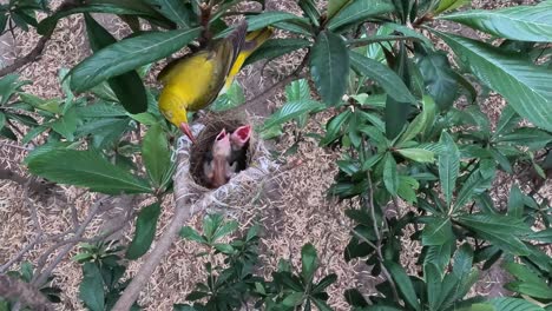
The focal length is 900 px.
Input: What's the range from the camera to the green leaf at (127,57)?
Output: 46.3 inches
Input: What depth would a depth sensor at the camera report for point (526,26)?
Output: 45.5 inches
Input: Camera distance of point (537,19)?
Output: 45.6 inches
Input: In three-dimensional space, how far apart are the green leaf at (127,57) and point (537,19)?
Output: 20.8 inches
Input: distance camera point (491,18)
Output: 46.3 inches
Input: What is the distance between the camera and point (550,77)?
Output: 45.1 inches
